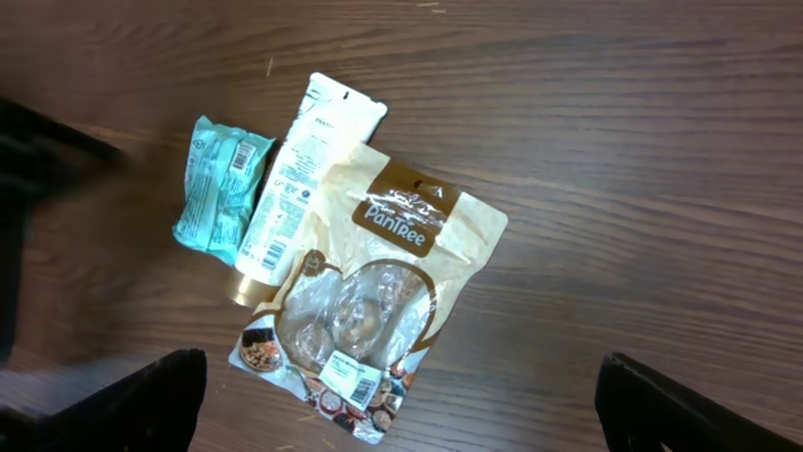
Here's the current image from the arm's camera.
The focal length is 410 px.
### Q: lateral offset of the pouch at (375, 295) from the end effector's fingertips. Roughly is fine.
Left 2 centimeters

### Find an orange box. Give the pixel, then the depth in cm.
Not visible

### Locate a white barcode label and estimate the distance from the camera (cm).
(348, 374), 34 centimeters

